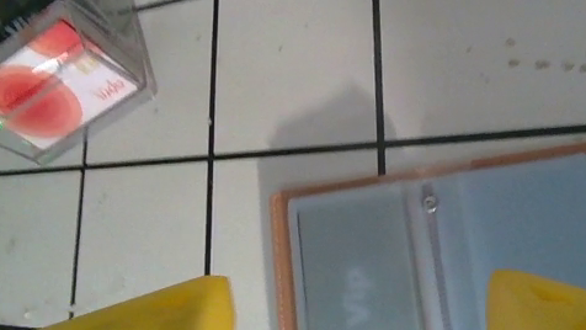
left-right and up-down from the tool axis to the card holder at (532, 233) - Right: 0.073 m / down: 0.056 m
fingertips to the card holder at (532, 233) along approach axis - 0.088 m
